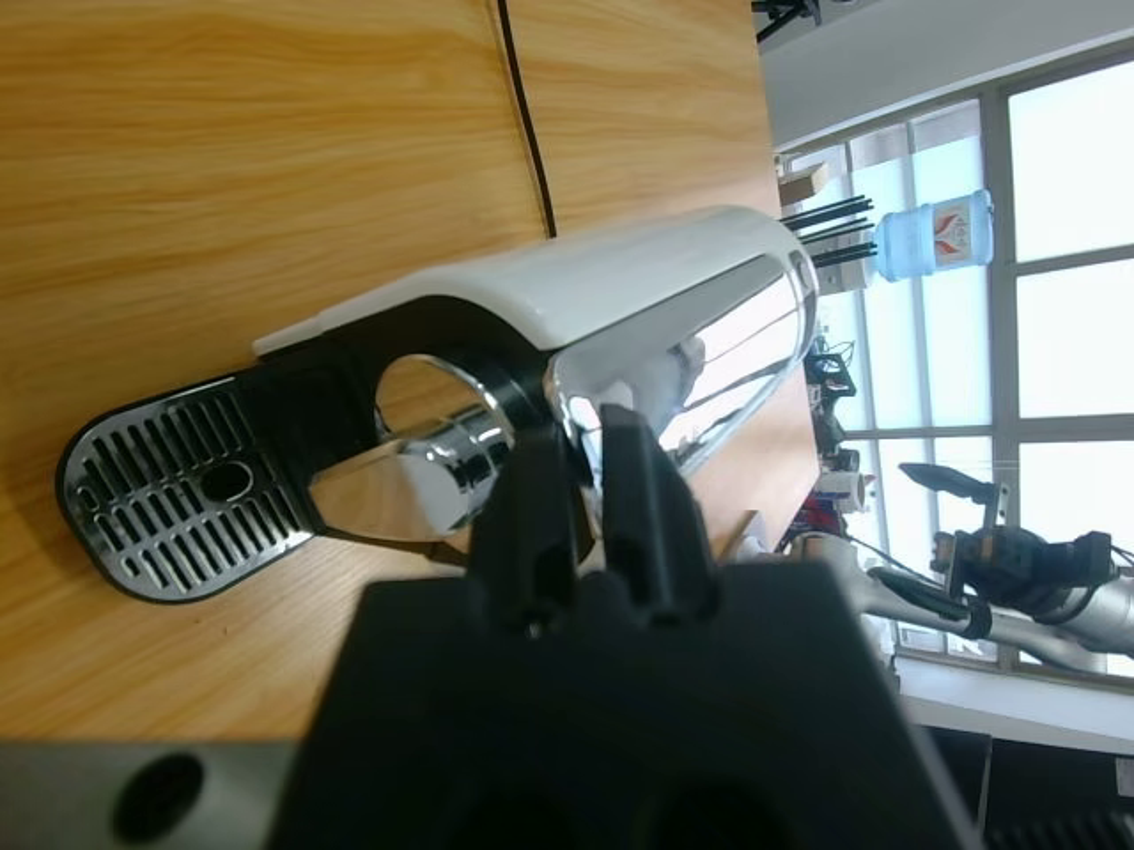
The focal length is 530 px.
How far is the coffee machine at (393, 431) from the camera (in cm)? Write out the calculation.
Actual size ≈ 31.4 cm
Edges: (77, 532), (816, 296)
Apparent size = √((816 - 77)² + (532 - 296)²) = 776 px
Depth = focal length · actual size / apparent size = 530 · 31.4 / 776 = 21.4 cm
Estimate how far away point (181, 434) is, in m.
0.22
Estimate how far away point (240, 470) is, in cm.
23.5
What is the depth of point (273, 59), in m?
0.27
